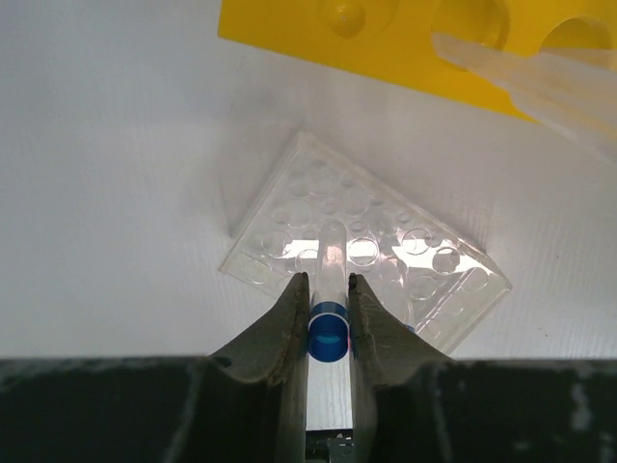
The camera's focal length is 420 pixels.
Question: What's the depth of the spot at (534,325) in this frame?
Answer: 25.8 centimetres from the camera.

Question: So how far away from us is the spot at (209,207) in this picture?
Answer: Somewhere near 23.3 centimetres.

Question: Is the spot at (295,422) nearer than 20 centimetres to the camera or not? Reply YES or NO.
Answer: YES

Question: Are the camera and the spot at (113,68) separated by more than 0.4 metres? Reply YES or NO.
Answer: NO

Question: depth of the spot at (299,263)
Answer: 24.1 centimetres, roughly.

